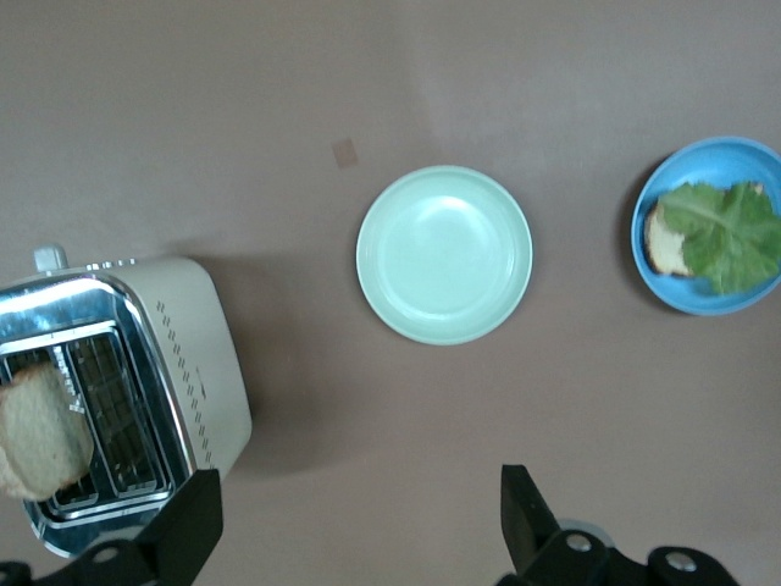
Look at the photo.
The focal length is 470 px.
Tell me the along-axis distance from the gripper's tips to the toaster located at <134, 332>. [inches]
8.7 inches
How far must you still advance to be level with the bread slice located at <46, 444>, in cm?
21.0 centimeters
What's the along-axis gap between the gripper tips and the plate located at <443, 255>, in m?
0.394 meters
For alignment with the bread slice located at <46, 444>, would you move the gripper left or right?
Left
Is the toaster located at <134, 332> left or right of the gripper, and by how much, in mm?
Left 201 millimeters
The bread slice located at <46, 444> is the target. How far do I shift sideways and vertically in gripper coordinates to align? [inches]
Left 10.7 inches, down 3.0 inches
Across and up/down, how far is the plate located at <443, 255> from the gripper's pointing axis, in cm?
Right 6.7 centimeters, up 7.7 centimeters
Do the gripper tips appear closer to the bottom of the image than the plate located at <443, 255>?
Yes
